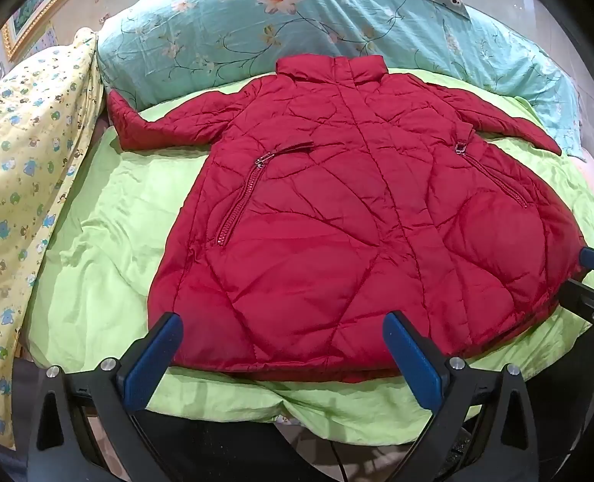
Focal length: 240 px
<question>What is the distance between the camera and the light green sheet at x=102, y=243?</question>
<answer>roughly 292 millimetres</answer>
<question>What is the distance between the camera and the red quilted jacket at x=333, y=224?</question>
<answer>roughly 236 millimetres</answer>
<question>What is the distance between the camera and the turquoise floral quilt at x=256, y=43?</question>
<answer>roughly 447 millimetres</answer>
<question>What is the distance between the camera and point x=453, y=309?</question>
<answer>roughly 170 millimetres</answer>
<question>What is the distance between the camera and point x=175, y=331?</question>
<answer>roughly 95 millimetres</answer>
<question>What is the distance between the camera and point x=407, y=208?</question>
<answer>roughly 243 millimetres</answer>
